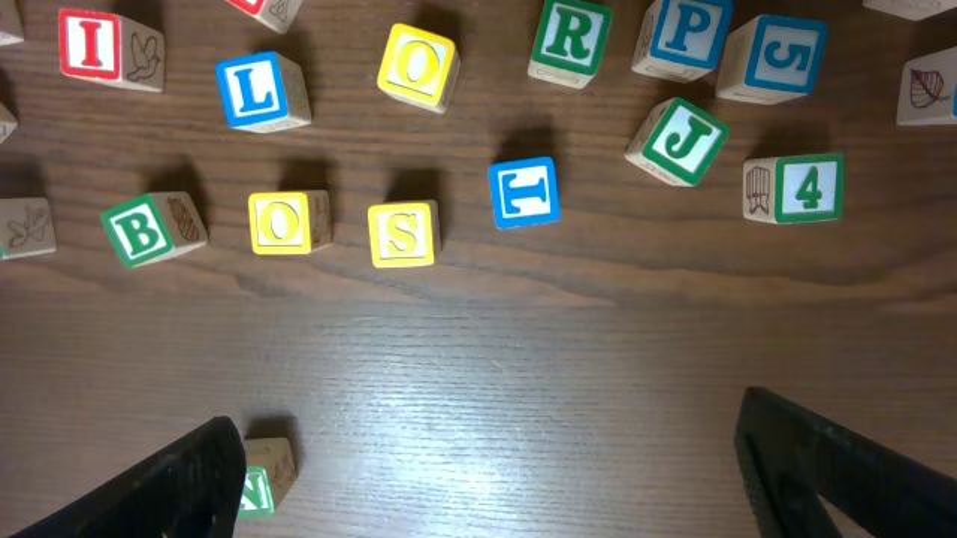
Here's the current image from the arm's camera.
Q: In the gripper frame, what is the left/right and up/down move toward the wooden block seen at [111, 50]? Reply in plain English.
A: For the TCP to aim directly at the wooden block seen at [111, 50], the required in-plane correction is 17.0cm left and 7.0cm up.
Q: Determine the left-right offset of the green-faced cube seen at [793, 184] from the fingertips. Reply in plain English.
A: To be in line with the green-faced cube seen at [793, 184], the fingertips should slide 14.4cm right.
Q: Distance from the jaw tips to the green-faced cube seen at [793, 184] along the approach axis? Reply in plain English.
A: Only counting the approach direction, the green-faced cube seen at [793, 184] is forward of the fingertip plane by 14.3cm.
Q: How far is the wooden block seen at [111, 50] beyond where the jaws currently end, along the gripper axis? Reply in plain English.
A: To be level with the wooden block seen at [111, 50], the gripper must still advance 17.2cm.
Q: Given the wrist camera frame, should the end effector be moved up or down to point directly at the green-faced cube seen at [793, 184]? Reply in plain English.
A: To face the green-faced cube seen at [793, 184] head-on, the arm should shift in its camera frame up.
